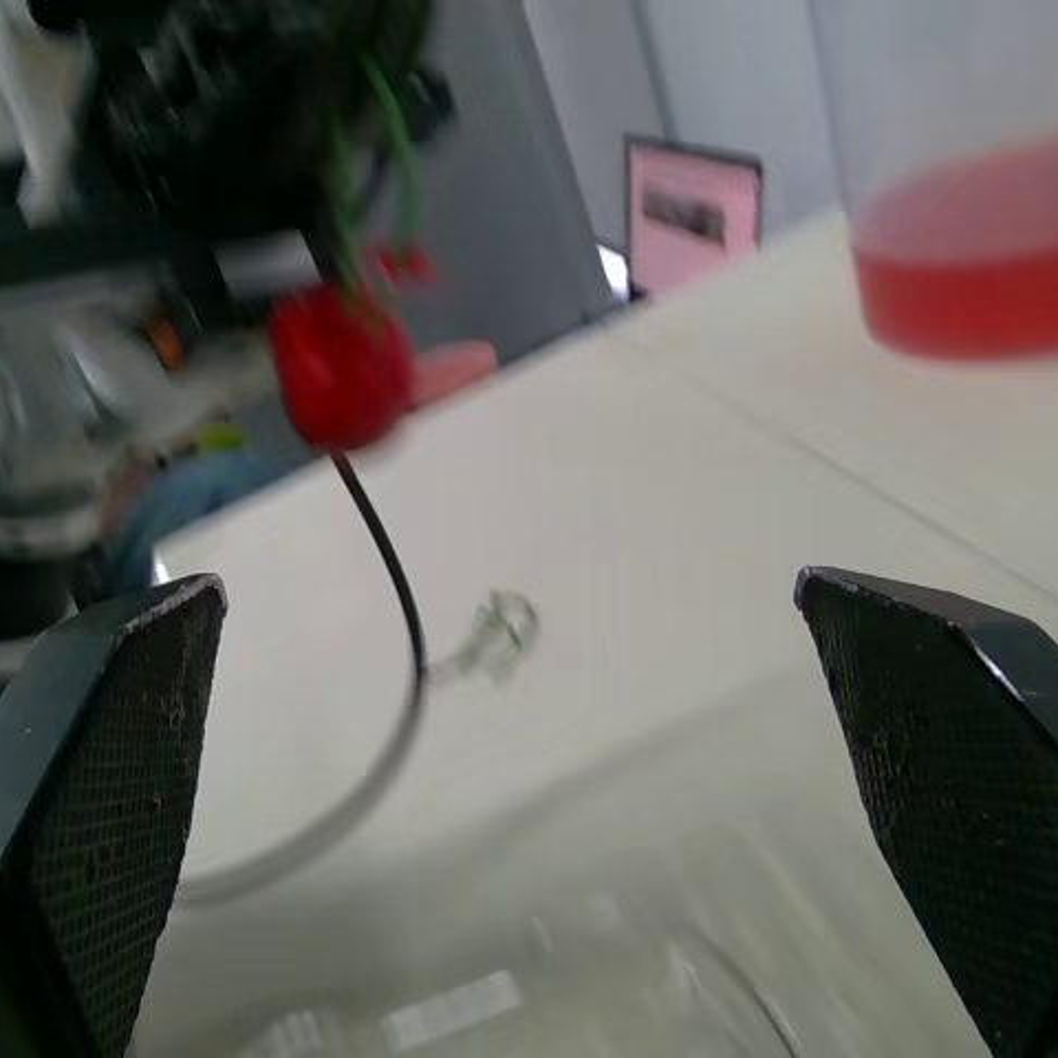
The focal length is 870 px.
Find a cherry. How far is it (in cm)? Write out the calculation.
Position in the image: (344, 364)
Endpoints: (280, 386), (406, 344)
Size in pixels = sqrt((406 - 280)^2 + (386 - 344)^2) = 133 px
Physical size ≈ 2.6 cm
Distance = focal length * physical size / size in pixels = 870 * 2.6 / 133 = 17.0 cm
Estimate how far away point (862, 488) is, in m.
0.41
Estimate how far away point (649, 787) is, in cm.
31.7
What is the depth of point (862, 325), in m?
0.54
